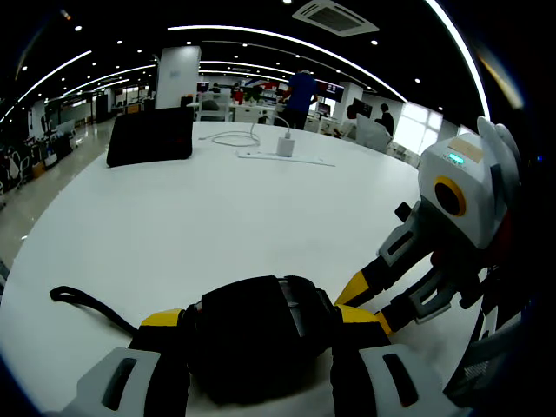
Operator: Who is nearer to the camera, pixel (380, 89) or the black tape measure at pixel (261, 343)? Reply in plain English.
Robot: When pixel (380, 89) and the black tape measure at pixel (261, 343) are compared by distance to the camera, the closer is the black tape measure at pixel (261, 343).
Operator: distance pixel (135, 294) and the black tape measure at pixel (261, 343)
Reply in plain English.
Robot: Measured point to point, pixel (135, 294) and the black tape measure at pixel (261, 343) are 14.1 cm apart.
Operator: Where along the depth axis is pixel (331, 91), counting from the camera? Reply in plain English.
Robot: By my estimate, pixel (331, 91) is 307.9 cm from the camera.
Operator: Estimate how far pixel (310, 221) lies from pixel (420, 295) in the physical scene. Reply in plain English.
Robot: As the crow flies, pixel (420, 295) to pixel (310, 221) is 19.1 cm.
